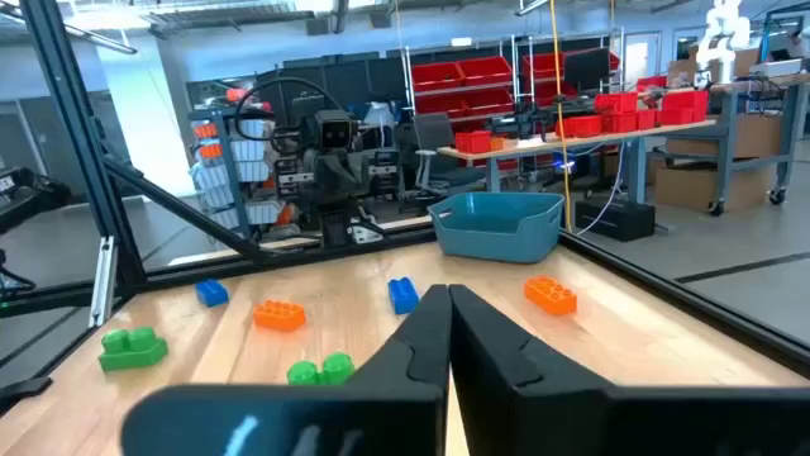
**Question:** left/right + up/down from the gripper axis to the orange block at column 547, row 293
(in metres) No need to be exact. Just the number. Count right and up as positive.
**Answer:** [0.16, -0.18]

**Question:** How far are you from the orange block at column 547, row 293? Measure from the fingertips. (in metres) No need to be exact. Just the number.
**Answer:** 0.41

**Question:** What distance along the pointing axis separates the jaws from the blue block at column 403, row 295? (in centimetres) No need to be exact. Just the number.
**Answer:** 36

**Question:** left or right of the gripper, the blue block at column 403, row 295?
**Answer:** left

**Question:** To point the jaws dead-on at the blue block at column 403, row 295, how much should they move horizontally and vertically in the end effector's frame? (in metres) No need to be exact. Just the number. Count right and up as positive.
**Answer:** [-0.02, -0.20]

